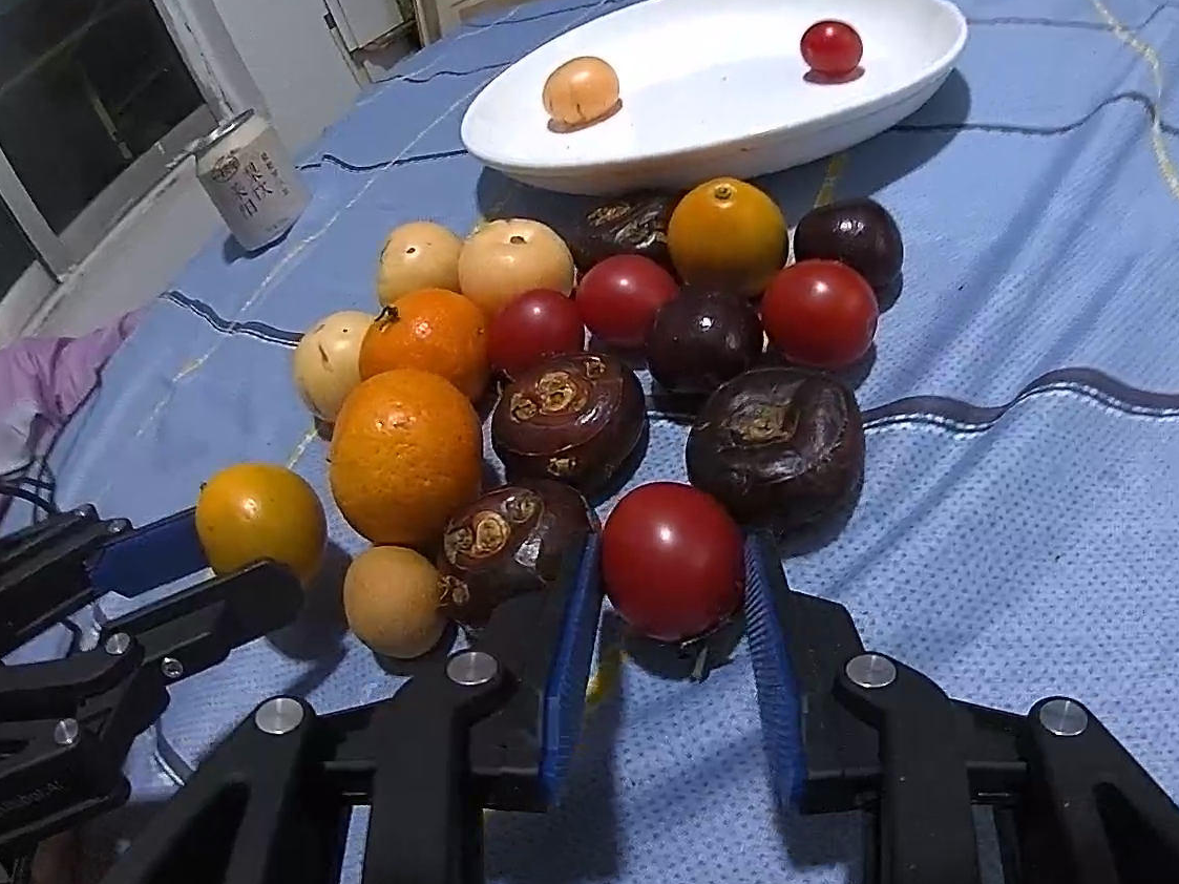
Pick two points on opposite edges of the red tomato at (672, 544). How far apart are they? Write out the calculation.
Actual size ~ 3.2 cm
Endpoints: (672, 482), (672, 643)
Size in pixels = 643 - 482 = 161 px
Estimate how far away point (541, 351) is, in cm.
18.3
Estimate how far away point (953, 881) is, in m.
0.043
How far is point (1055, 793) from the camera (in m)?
0.053
